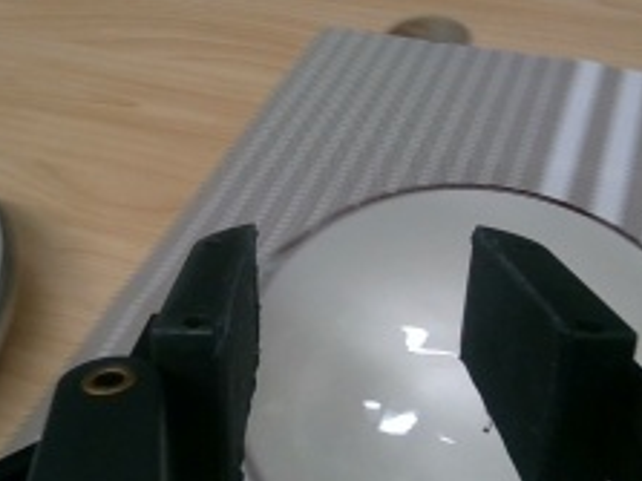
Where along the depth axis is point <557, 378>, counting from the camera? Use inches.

3.0 inches.

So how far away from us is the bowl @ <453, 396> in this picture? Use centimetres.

19.4 centimetres.

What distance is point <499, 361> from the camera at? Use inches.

3.6 inches.

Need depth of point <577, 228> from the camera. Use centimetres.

17.1 centimetres.

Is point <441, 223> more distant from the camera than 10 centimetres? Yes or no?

Yes.

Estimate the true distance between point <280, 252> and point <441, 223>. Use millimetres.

48 millimetres.

